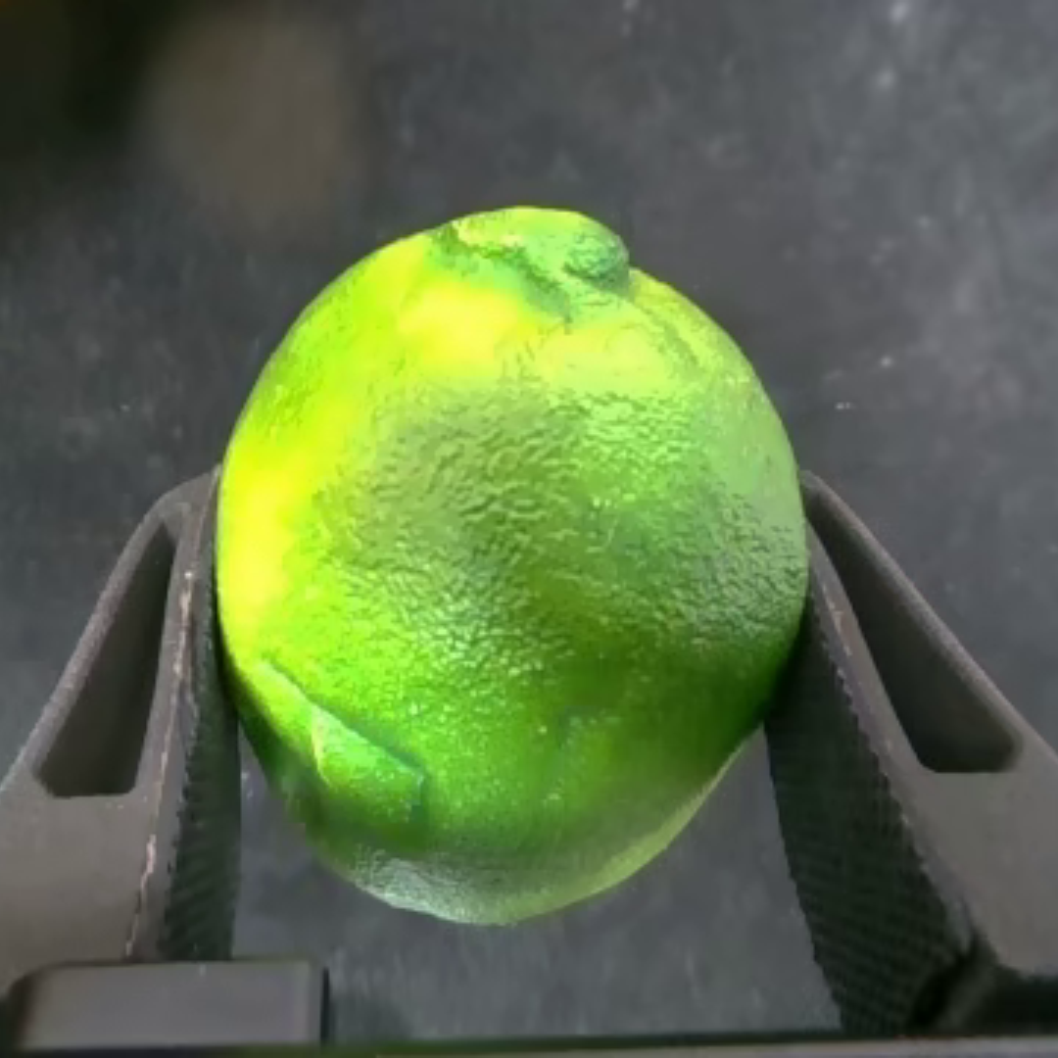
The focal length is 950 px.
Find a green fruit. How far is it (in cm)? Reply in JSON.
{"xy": [512, 548], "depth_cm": 7.2}
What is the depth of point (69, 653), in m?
0.137
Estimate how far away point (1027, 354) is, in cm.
19.5
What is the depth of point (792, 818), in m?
0.091
